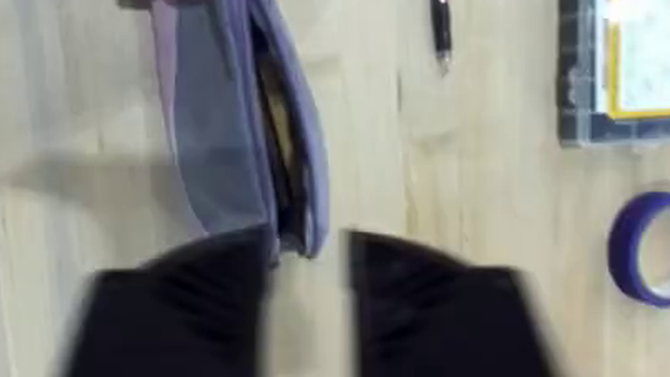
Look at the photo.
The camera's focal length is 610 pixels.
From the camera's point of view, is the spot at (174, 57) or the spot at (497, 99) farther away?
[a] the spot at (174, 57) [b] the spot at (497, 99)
[b] the spot at (497, 99)
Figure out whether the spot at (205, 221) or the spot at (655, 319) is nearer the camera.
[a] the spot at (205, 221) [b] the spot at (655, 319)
[a] the spot at (205, 221)
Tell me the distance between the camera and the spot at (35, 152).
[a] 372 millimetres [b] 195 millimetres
[a] 372 millimetres
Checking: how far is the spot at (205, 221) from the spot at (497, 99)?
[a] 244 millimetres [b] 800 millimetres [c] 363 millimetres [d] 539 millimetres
[a] 244 millimetres
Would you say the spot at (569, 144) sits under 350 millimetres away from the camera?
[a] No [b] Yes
[a] No
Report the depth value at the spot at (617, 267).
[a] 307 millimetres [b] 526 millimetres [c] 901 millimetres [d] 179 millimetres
[b] 526 millimetres
